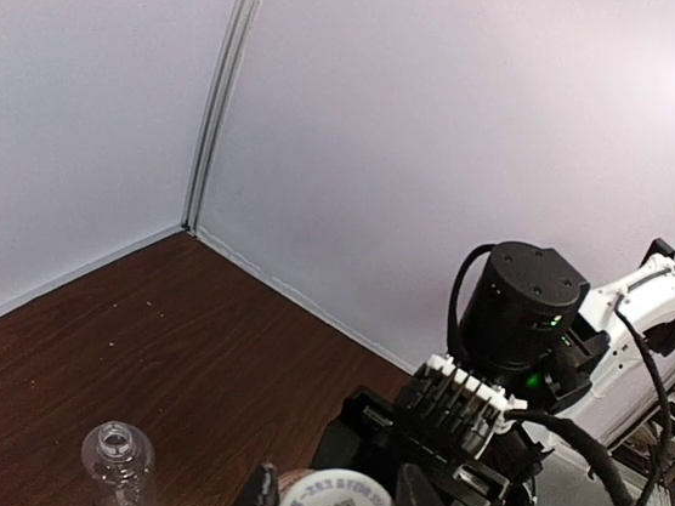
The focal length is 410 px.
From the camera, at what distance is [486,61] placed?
55.3 cm

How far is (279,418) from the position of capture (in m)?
0.545

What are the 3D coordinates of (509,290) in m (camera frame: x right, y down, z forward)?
(0.088, 0.019, 0.196)

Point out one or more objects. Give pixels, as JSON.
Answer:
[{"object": "clear bottle", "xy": [118, 478]}]

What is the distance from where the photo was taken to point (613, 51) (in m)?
0.460

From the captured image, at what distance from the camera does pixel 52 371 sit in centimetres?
45.2

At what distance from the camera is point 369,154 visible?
0.685 meters

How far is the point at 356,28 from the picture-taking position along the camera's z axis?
2.036ft

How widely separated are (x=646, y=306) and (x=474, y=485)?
0.265m

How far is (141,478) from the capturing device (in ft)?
0.935

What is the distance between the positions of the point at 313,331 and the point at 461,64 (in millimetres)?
519

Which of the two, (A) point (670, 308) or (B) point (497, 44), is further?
(B) point (497, 44)

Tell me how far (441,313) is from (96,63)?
2.306 ft

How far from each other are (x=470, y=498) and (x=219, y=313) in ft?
1.914

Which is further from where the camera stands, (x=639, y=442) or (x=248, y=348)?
(x=639, y=442)

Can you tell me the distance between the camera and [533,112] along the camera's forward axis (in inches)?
21.52

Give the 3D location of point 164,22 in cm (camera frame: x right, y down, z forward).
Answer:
(-27.7, -37.7, 55.1)
